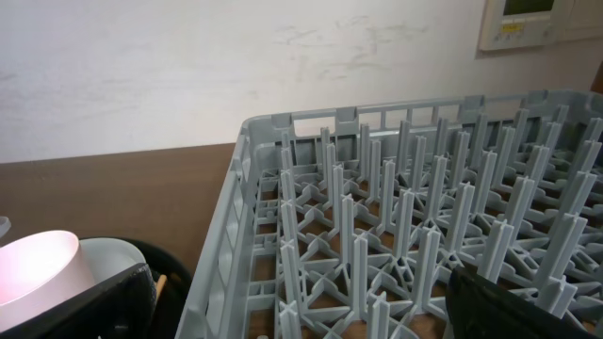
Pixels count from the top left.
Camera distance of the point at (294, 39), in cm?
54.5 cm.

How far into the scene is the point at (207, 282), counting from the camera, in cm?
19.3 cm.

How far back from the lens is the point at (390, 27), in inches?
21.2 in.

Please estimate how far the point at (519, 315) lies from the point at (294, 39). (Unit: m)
0.550 m.

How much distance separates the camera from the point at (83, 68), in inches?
21.9 in.

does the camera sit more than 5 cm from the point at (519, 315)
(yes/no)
Yes.

